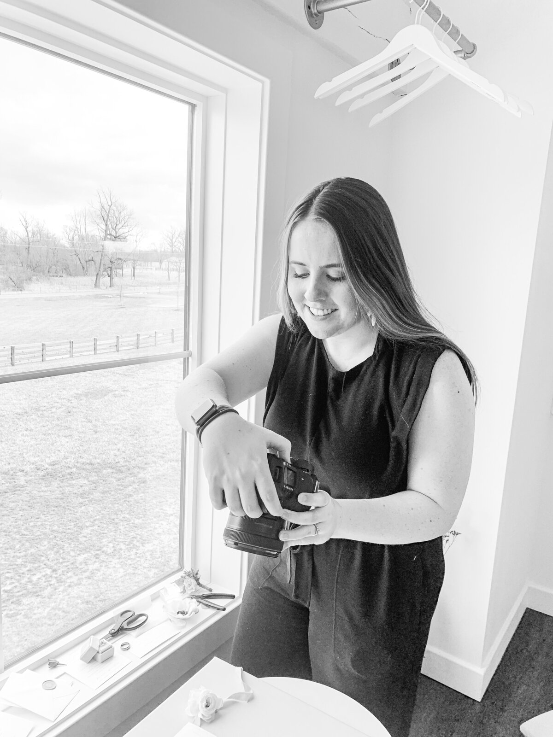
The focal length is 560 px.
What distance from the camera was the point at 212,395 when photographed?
39.4 inches

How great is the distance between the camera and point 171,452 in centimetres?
170

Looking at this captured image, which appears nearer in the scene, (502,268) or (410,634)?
(410,634)

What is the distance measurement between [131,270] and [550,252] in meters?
1.40

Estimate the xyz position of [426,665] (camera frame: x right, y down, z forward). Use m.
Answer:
(0.54, 1.08, 2.05)

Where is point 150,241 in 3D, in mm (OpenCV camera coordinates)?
(-335, -337, 1498)

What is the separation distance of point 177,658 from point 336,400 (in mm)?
876

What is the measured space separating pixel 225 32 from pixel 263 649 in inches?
53.5

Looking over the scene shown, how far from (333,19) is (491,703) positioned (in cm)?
222

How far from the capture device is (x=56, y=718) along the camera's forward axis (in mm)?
1211

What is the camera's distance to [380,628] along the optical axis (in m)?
1.10

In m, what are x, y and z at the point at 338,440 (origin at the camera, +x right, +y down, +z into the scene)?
(0.12, 0.14, 1.11)

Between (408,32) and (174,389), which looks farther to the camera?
(174,389)

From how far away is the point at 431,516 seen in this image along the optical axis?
98cm

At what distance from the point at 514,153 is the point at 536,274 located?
379mm

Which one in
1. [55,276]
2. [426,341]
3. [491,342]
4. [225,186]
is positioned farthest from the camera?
[491,342]

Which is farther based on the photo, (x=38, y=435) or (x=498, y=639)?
(x=498, y=639)

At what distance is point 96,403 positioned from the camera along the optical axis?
1431 millimetres

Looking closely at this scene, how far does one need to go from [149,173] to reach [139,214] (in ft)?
0.36

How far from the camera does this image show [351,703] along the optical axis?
102 centimetres

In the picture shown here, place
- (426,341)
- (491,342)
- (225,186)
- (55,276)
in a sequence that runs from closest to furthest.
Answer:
(426,341)
(55,276)
(225,186)
(491,342)

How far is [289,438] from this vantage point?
118 centimetres

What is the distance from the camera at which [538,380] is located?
2.11 metres
